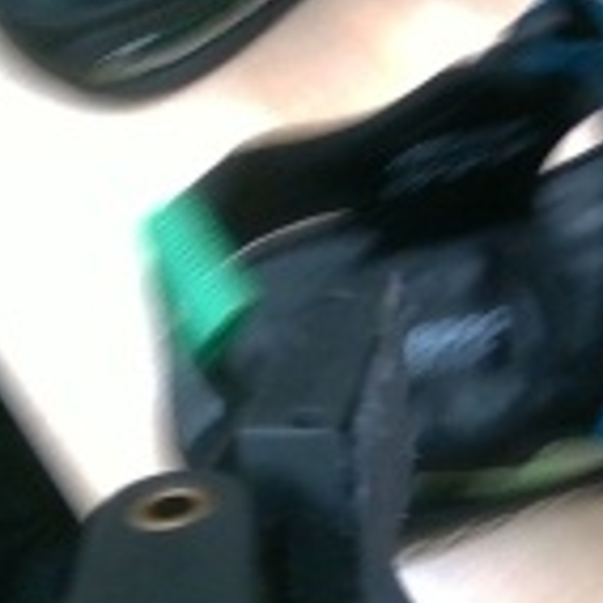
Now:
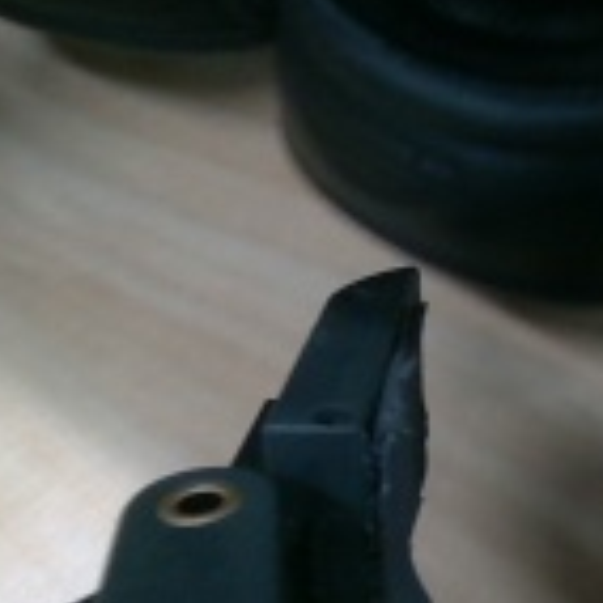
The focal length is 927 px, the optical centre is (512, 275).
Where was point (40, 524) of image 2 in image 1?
out of view
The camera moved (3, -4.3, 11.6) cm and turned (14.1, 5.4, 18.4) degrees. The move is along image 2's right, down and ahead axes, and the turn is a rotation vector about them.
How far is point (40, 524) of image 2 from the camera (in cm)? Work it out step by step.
Same point in image 1: out of view, so can't triangulate
Depth by eye ≈ 12.7 cm
